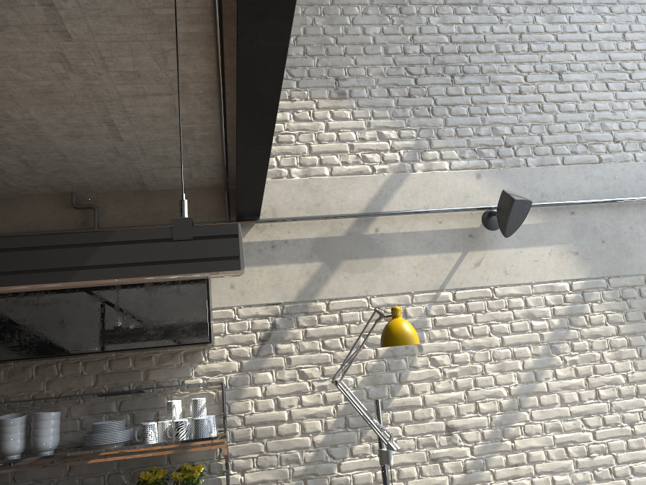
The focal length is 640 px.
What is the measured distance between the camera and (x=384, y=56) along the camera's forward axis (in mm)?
4317

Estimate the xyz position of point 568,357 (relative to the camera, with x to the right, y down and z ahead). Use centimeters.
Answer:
(157, 73, 410)

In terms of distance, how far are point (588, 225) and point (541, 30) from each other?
1.45m

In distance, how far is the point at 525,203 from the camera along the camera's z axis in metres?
3.93

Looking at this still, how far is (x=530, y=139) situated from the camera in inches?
171

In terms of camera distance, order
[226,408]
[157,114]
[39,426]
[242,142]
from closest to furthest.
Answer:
[242,142] → [157,114] → [39,426] → [226,408]

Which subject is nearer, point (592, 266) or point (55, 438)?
point (55, 438)

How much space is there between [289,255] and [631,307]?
2.29 m

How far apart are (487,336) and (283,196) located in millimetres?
1566

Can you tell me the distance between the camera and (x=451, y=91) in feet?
14.2

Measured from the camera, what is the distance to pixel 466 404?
3956 millimetres

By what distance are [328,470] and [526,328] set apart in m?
1.52

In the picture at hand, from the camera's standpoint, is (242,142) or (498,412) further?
(498,412)

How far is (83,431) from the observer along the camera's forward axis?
11.9 ft

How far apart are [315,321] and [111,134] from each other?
1668mm

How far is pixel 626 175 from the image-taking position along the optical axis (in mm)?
4387

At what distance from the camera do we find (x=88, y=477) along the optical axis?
11.8 ft

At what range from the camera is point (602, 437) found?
4.03 metres

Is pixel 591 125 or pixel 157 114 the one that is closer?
pixel 157 114

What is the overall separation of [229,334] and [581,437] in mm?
2270

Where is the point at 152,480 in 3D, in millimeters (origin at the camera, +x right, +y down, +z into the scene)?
(-902, 1254, 3464)

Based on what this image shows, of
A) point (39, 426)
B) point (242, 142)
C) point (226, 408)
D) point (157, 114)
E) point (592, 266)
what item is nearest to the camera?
point (242, 142)

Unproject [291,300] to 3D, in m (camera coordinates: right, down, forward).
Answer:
(-0.19, 0.35, 3.93)
